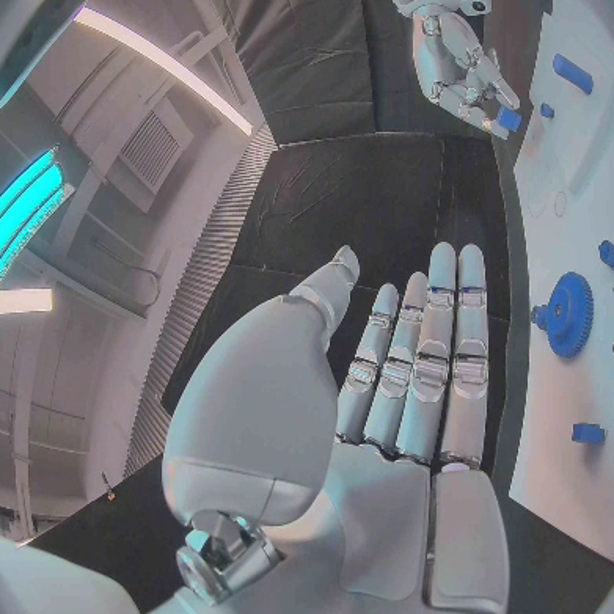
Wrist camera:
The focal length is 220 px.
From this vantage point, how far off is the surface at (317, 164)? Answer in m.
1.127 metres
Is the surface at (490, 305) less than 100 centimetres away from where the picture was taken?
yes
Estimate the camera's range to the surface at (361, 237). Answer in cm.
85.0 centimetres
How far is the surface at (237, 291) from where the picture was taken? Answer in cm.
102.1 centimetres
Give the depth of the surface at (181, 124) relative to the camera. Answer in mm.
1736 millimetres
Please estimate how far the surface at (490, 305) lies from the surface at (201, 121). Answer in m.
2.840 metres
